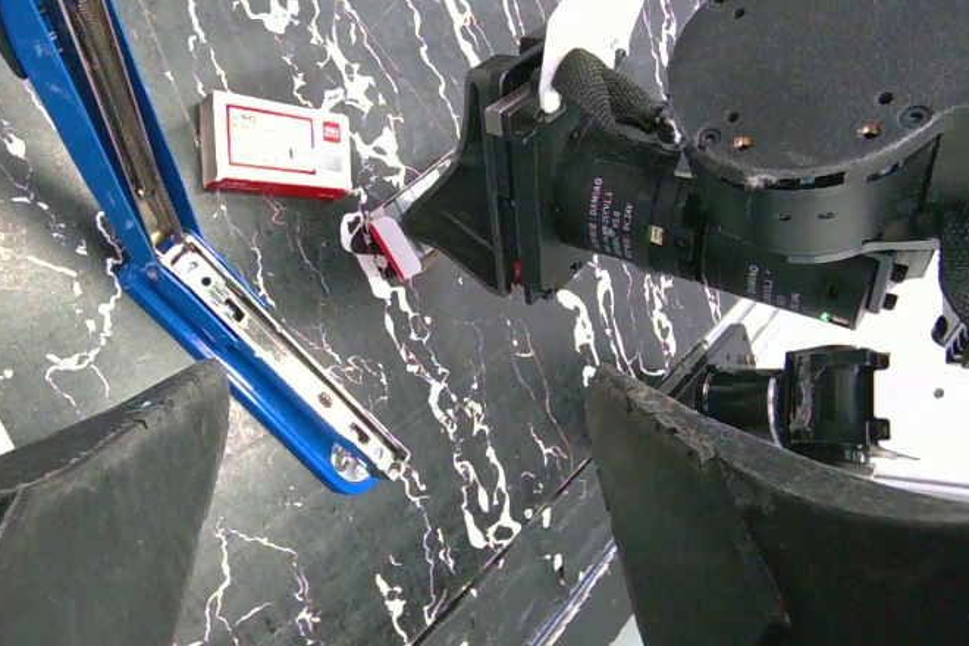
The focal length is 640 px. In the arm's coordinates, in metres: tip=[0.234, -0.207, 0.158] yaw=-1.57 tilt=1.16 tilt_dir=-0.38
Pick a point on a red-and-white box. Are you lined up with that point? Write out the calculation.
Red-and-white box: at (273, 143)
Going straight down, the gripper lands at: (173, 379)
Error right in the picture ≈ 0.032 m
Error up in the picture ≈ 0.104 m
Picture right, in the arm's axes = (cos(yaw), sin(yaw)) = (cos(-1.57), sin(-1.57)) = (0.001, -1.000)
Picture up, in the arm's axes = (-sin(yaw), cos(yaw)) = (1.000, 0.001)
Move = error right × picture right + error up × picture up = 0.032 × (0.001, -1.000) + 0.104 × (1.000, 0.001) = (0.104, -0.032) m
New position = tip + move = (0.234, -0.207) + (0.104, -0.032) = (0.338, -0.239) m
Length of the move = √(0.104² + (-0.032)²) = 0.109 m
Lined up (within 0.02 m)? 0.109 ≥ 0.02, so no
